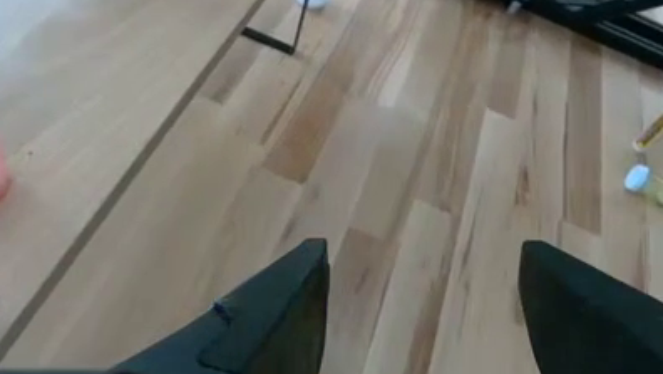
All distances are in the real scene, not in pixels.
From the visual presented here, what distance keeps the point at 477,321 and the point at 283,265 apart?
34.2 centimetres

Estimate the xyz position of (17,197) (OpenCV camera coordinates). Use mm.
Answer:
(-124, 4, 228)

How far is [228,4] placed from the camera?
32.0cm

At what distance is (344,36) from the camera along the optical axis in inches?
21.86

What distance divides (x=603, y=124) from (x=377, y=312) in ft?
1.17

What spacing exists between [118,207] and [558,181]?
1.255 ft

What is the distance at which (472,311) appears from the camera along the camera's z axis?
40.7 cm

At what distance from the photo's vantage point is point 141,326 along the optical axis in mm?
353

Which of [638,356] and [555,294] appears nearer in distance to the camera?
[638,356]

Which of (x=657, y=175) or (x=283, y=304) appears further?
(x=657, y=175)

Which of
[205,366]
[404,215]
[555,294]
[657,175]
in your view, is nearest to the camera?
[205,366]

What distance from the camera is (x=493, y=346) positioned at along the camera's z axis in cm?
39.2

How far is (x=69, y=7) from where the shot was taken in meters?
0.29

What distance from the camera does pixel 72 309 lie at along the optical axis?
350mm

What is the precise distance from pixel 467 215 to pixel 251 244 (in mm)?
184

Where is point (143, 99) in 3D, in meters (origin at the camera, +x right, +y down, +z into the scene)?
(-0.089, -0.042, 0.268)

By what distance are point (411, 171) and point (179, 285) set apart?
0.694ft

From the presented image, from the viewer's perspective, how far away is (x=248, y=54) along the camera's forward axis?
51.0cm

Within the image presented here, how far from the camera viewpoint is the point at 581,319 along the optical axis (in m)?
0.08

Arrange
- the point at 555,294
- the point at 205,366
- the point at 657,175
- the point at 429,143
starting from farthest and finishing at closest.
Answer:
the point at 657,175, the point at 429,143, the point at 555,294, the point at 205,366

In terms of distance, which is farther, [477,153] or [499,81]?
[499,81]

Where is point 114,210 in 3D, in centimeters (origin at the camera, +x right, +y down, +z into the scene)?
(-15.0, 1.6, 39.4)

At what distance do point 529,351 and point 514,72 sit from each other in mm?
317
